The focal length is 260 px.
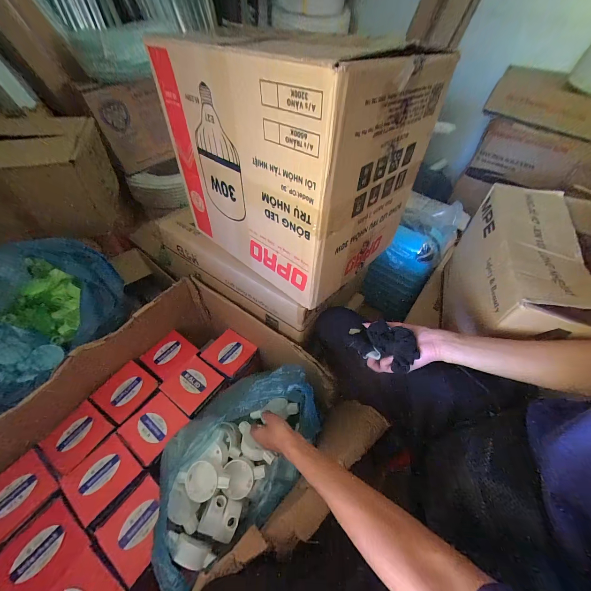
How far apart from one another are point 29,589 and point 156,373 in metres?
0.40

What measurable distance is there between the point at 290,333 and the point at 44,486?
0.59 m

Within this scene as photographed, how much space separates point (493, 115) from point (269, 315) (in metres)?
1.42

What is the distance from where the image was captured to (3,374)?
0.62m

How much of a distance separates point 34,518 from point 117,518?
15.0cm

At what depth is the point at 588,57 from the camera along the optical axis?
1034 millimetres

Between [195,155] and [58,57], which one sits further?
[58,57]

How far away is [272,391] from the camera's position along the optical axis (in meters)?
0.49

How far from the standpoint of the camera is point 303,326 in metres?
0.57

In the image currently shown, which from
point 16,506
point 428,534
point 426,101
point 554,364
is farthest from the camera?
point 16,506

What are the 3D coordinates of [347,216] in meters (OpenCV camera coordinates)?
(0.084, -0.127, 0.422)

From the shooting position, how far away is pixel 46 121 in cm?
131.2

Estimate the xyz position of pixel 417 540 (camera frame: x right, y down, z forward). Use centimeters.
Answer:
(12.7, 25.5, 27.2)

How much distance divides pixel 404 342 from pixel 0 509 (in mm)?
818

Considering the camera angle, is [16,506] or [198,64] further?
[16,506]

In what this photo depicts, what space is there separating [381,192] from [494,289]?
0.921ft

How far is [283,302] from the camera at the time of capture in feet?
1.84

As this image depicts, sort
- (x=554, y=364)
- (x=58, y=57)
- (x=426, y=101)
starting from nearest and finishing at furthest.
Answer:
(x=554, y=364) → (x=426, y=101) → (x=58, y=57)

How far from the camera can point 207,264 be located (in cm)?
67.8

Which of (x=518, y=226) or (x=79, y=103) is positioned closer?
(x=518, y=226)

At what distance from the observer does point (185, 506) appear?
49.9 centimetres

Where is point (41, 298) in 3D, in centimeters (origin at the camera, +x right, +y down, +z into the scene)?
(-68.2, 0.7, 70.4)

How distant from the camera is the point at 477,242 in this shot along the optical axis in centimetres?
70.4
